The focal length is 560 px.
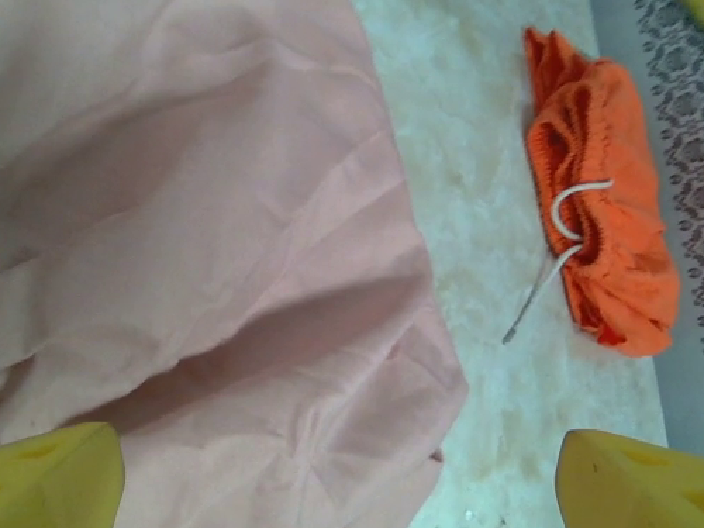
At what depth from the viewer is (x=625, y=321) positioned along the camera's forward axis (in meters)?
0.519

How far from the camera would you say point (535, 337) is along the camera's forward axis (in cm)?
43.8

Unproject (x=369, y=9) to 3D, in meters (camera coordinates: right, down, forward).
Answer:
(0.011, -0.161, 0.345)

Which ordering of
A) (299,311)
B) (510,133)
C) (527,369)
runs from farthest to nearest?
(510,133) → (527,369) → (299,311)

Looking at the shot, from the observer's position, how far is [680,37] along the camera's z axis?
695 mm

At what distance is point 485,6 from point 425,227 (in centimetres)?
24.1

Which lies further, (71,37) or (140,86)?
(140,86)

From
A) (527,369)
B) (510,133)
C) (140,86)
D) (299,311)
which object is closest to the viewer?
(140,86)

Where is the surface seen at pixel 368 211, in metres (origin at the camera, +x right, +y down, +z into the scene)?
(0.007, -0.024, 0.253)

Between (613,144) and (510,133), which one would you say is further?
(613,144)

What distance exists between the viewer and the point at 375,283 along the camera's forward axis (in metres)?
0.251

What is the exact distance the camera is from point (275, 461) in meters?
0.181

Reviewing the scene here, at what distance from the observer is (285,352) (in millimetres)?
202

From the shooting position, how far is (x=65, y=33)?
0.156 metres

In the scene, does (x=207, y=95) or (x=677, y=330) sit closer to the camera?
(x=207, y=95)

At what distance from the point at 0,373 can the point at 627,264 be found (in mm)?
499

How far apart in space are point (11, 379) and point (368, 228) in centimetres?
15.7

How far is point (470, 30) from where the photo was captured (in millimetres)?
443

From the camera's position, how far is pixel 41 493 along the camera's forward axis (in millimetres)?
70

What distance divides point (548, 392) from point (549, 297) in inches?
3.12

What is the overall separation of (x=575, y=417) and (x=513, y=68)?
30.7 cm

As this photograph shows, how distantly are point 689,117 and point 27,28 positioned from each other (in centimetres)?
75.3

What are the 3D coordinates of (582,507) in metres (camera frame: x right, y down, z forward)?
(0.036, 0.038, 0.088)
